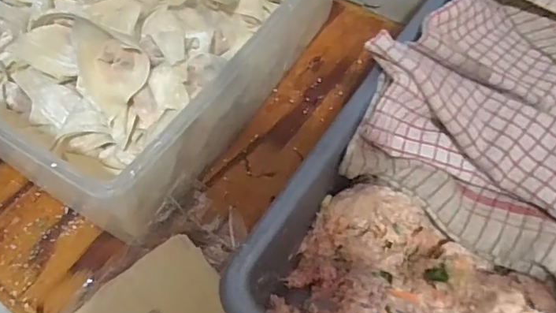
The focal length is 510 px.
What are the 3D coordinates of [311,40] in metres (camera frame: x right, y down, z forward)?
(0.032, -0.123, 0.546)

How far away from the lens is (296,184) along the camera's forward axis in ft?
1.050

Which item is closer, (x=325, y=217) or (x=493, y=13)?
(x=325, y=217)

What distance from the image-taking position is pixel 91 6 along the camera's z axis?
434 millimetres

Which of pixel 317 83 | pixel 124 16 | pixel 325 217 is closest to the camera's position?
pixel 325 217

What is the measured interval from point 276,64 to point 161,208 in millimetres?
181

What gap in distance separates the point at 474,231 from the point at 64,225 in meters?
0.319

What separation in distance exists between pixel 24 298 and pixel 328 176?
0.842 ft

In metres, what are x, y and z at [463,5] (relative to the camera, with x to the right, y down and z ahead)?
(0.141, -0.118, 0.418)

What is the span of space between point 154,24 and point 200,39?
0.044 metres

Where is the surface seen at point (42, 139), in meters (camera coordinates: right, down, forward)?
(-0.198, -0.014, 0.405)

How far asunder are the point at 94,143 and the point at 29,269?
0.115 meters

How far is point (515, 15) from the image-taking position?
0.458 m

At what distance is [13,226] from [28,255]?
0.032m

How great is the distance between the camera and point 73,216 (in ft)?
1.400

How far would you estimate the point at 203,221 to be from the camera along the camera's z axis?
1.353 feet

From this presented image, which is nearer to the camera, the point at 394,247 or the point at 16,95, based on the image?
the point at 394,247

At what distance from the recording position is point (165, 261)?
397 millimetres

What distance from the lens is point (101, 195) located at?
314 mm

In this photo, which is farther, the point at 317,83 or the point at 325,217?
the point at 317,83

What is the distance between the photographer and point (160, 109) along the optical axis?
1.289ft

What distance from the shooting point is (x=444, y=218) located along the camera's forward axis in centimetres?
37.0

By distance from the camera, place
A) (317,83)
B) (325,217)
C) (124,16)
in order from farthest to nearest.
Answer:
(317,83) → (124,16) → (325,217)
